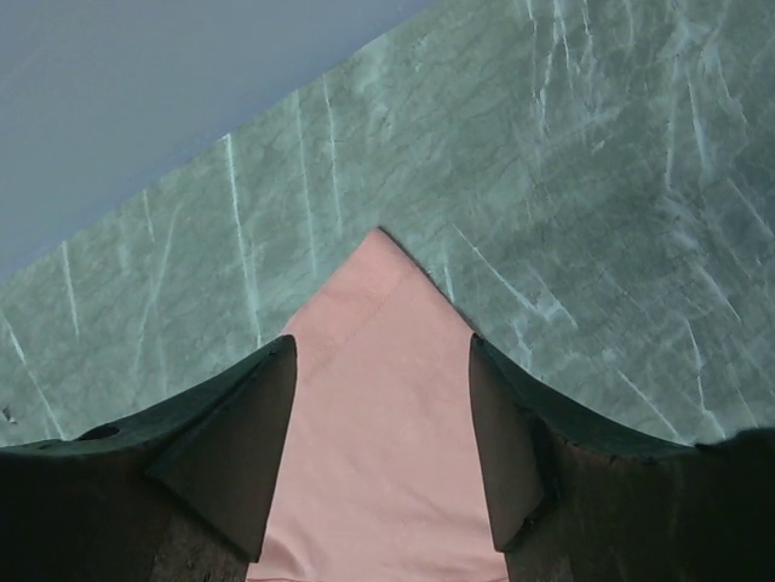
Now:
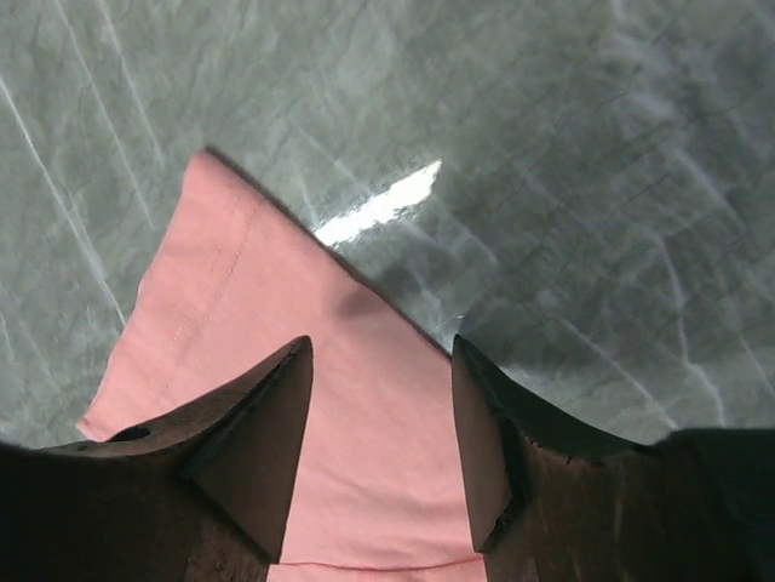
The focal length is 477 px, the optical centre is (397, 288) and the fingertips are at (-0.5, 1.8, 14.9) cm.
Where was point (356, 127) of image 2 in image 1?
[493, 228]
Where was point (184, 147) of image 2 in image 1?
[361, 224]
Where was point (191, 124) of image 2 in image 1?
[372, 210]
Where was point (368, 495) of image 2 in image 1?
[443, 514]
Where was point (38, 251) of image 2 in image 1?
[204, 284]
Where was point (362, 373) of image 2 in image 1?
[461, 402]
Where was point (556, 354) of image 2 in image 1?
[612, 396]
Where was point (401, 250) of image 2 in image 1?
[509, 312]
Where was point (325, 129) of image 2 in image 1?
[471, 226]
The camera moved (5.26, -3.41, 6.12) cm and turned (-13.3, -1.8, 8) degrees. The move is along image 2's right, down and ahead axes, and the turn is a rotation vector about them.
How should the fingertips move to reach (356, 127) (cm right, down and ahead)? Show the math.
Match in image 1: (493, 228)
Lens distortion: small
Corrected for the turn = (493, 228) rotated by (13.3, 1.8, -8) degrees = (497, 94)
Parallax in x = 497 − 356 = 141 px
Pixels from centre = 497 − 397 = 100 px
Depth = (focal length × move right − pixels from centre × move ahead) ÷ parallax = (477 × 5.26 − 100 × 6.12) ÷ 141 = (2509.02 − 612) ÷ 141 = 1897.02 ÷ 141 = 13.5 cm
Right of the camera = (x − centre x) × depth ÷ focal length = (356 − 397) × 13.5 ÷ 477 = -1.2 cm
Down from the camera = (y − centre y) × depth ÷ focal length = (127 − 288) × 13.5 ÷ 477 = -4.6 cm
From the fingertips = (right, down, depth) − fingertips = (-1.2, -4.6, 13.5) − (-0.5, 1.8, 14.9) = (-0.7, -6.4, -1.4) cm
Between the fingers? no
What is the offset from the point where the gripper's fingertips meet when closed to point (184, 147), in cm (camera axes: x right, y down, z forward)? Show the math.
Match in image 1: (361, 224)
Lens distortion: small
Corrected for the turn = (361, 224) rotated by (13.3, 1.8, -8) degrees = (357, 111)
Parallax in x = 357 − 184 = 173 px
Pixels from centre = 357 − 397 = -40 px
Depth = (focal length × move right − pixels from centre × move ahead) ÷ parallax = (477 × 5.26 − (-40) × 6.12) ÷ 173 = (2509.02 − (-244.8)) ÷ 173 = 2753.82 ÷ 173 = 15.9 cm
Right of the camera = (x − centre x) × depth ÷ focal length = (184 − 397) × 15.9 ÷ 477 = -7.1 cm
Down from the camera = (y − centre y) × depth ÷ focal length = (147 − 288) × 15.9 ÷ 477 = -4.7 cm
From the fingertips = (right, down, depth) − fingertips = (-7.1, -4.7, 15.9) − (-0.5, 1.8, 14.9) = (-6.6, -6.5, 1.0) cm
Between the fingers? no
